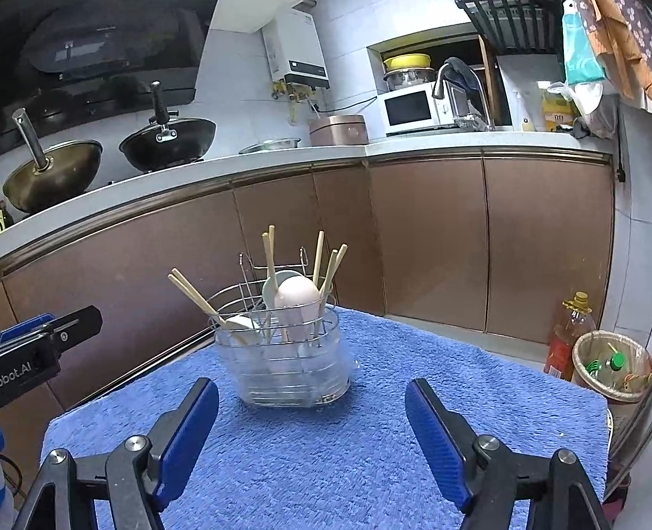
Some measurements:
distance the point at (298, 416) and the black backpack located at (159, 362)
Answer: I don't see a black backpack.
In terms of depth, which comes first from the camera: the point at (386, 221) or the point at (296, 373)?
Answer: the point at (296, 373)
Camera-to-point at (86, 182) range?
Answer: approximately 60.1 cm
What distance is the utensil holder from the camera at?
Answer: approximately 28.7 cm
